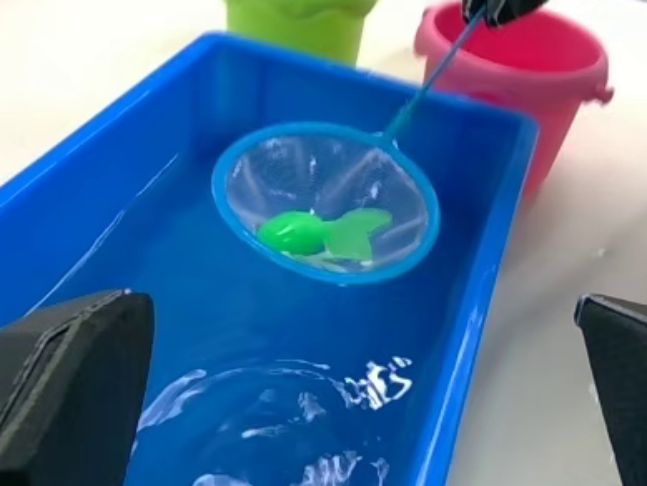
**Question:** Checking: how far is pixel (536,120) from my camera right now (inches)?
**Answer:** It's 13.2 inches away.

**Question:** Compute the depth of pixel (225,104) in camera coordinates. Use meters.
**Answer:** It's about 0.392 meters away.

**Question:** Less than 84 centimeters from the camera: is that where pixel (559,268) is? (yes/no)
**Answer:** Yes

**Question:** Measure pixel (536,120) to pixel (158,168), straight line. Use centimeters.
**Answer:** Roughly 20.3 centimeters in a straight line.

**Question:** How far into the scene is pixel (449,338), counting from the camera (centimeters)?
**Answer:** The camera is 21.3 centimeters from pixel (449,338).

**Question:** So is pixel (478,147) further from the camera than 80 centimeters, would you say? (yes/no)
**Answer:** No

